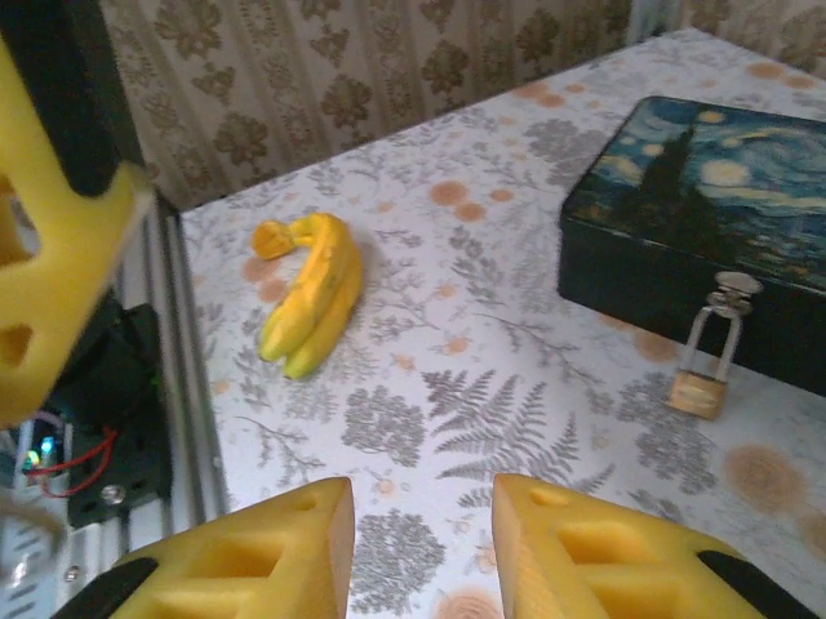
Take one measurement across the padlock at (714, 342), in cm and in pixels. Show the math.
Actual span ≈ 9.3 cm
Endpoints: (691, 412), (738, 272)
Span in pixels = √((738 − 691)² + (412 − 272)²) = 148 px
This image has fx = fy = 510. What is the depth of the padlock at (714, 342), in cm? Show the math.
Depth = focal length × actual span ÷ span in pixels = 510 × 9.3 ÷ 148 = 32.0 cm
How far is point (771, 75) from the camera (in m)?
0.57
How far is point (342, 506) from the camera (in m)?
0.08
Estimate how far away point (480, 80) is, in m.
0.71
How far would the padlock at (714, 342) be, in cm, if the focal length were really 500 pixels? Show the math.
Depth = focal length × actual span ÷ span in pixels = 500 × 9.3 ÷ 148 = 31.4 cm
